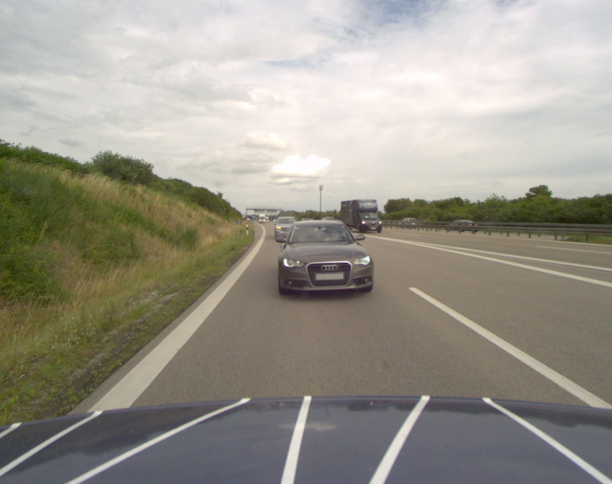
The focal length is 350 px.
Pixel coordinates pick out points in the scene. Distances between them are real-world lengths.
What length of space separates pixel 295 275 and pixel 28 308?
5.75 metres

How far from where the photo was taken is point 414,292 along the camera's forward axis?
7.54m

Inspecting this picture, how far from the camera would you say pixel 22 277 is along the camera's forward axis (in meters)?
7.71

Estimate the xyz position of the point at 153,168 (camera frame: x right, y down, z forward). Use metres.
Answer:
(-23.55, -11.38, 53.55)

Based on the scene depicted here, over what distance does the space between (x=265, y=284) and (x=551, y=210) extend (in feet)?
158

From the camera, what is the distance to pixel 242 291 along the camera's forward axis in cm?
809

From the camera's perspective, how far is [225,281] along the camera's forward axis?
31.1 ft

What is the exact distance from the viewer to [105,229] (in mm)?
14356

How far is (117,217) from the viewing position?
1719 centimetres

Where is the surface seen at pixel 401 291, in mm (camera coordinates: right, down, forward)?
(2069, 1063, 7587)

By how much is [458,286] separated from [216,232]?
28.2 m

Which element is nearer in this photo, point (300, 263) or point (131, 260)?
point (300, 263)

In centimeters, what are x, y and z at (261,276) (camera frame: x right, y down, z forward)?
(-128, 97, 1012)

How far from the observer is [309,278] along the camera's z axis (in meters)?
6.28

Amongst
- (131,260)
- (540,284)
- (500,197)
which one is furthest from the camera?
(500,197)

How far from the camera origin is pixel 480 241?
2097 centimetres

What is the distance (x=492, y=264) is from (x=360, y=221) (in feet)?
80.2

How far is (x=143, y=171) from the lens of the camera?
49.9m

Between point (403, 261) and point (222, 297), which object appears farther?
point (403, 261)

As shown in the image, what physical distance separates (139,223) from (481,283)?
54.6 feet

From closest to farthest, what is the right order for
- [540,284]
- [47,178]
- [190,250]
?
1. [540,284]
2. [47,178]
3. [190,250]

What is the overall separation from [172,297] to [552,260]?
40.2 ft

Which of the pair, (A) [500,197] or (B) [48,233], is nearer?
(B) [48,233]
